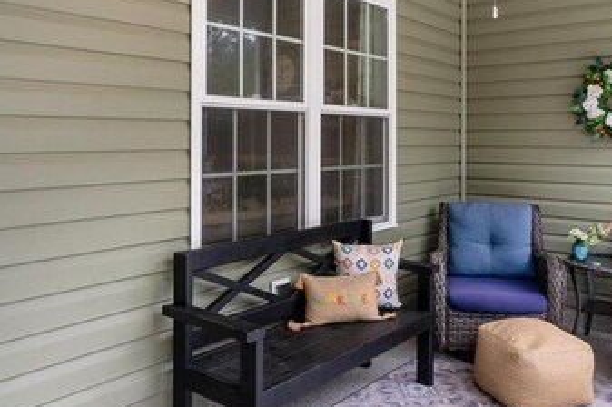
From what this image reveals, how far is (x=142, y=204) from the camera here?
2540 millimetres

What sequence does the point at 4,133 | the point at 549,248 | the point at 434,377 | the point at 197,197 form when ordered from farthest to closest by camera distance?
the point at 549,248 > the point at 434,377 > the point at 197,197 > the point at 4,133

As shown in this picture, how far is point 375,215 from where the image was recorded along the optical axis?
154 inches

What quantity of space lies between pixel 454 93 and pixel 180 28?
2.64 metres

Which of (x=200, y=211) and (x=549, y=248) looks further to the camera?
(x=549, y=248)

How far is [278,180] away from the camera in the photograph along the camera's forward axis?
3196mm

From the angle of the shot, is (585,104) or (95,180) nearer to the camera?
(95,180)

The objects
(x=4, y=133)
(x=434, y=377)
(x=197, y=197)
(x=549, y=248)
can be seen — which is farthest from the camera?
(x=549, y=248)

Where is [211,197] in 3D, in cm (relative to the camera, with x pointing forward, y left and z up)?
(283, 45, 4)

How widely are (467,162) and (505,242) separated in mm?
1011

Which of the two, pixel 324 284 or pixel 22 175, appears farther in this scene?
pixel 324 284

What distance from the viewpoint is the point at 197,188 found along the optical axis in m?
2.71

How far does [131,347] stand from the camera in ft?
8.42

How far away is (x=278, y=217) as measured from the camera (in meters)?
3.20

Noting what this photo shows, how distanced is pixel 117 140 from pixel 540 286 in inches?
106

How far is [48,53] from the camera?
220 cm

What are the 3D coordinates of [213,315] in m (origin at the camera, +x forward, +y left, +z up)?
(2.41, 0.37, -0.45)

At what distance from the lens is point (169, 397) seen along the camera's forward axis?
2.72m

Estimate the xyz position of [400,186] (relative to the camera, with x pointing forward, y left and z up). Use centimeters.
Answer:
(402, -69, 13)

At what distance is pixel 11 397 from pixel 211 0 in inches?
72.8

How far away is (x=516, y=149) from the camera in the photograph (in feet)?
14.1

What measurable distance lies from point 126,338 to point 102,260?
361 millimetres

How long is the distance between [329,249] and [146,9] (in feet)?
5.59
